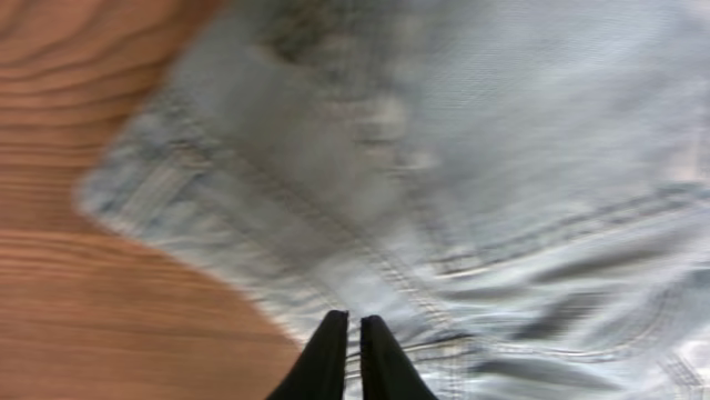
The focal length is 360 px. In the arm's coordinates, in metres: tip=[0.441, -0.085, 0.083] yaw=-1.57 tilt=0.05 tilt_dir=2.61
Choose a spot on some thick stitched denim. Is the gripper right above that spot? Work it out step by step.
Thick stitched denim: at (417, 161)
Where the gripper would land: (360, 183)
Error right in the image ≈ 0.026 m
Error up in the image ≈ 0.013 m
Image right, in the arm's axes = (cos(yaw), sin(yaw)) = (cos(-1.57), sin(-1.57)) = (0.001, -1.000)
Image up, in the arm's axes = (-sin(yaw), cos(yaw)) = (1.000, 0.001)
Move = error right · image right + error up · image up = 0.026 · (0.001, -1.000) + 0.013 · (1.000, 0.001) = (0.013, -0.026) m
Goal = tip + move = (0.441, -0.085) + (0.013, -0.026) = (0.454, -0.111) m
Distance to move = √(0.013² + (-0.026)²) = 0.029 m
Lined up (within 0.02 m)? 0.029 ≥ 0.02, so no
